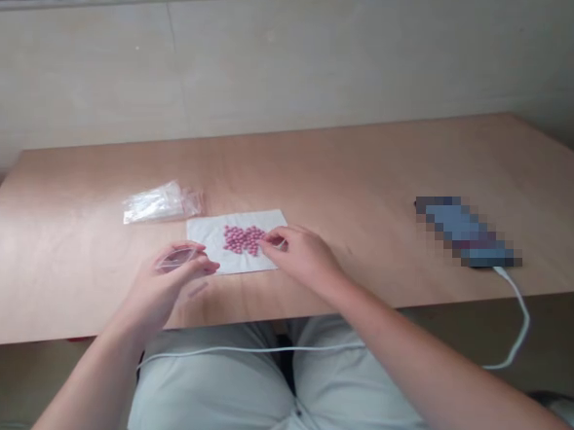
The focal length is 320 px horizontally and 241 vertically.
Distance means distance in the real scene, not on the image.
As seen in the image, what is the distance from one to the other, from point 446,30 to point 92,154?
2.595 feet

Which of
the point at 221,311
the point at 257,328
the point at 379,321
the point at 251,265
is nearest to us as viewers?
the point at 379,321

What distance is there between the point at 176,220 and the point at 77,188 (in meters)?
0.243

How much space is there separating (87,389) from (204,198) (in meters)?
0.385

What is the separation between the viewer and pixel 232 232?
54.3 cm

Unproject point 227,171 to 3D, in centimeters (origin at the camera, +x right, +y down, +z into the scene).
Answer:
(-12.5, -12.1, 64.9)

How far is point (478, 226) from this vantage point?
0.590 metres

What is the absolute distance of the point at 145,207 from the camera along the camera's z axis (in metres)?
0.538

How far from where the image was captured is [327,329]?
0.528 meters

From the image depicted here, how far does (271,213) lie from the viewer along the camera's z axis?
58.1 cm

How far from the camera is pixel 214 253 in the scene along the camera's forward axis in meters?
0.517

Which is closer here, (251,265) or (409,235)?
(251,265)

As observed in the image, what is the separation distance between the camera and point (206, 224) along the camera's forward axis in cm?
54.8

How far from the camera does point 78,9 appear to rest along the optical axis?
1.278ft

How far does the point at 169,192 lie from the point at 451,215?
47.7 cm

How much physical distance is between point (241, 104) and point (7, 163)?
0.586m

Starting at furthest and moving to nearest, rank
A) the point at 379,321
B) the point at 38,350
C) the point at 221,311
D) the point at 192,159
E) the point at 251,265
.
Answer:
the point at 38,350, the point at 192,159, the point at 251,265, the point at 221,311, the point at 379,321

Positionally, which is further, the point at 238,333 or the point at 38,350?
the point at 38,350

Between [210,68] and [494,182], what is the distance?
0.619 metres

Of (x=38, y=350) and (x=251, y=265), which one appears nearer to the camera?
(x=251, y=265)

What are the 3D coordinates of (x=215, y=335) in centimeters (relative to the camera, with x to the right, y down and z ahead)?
(-10.9, 23.1, 49.9)

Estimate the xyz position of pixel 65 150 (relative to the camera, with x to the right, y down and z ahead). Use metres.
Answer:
(-0.507, -0.189, 0.628)

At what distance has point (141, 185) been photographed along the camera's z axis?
0.597 metres
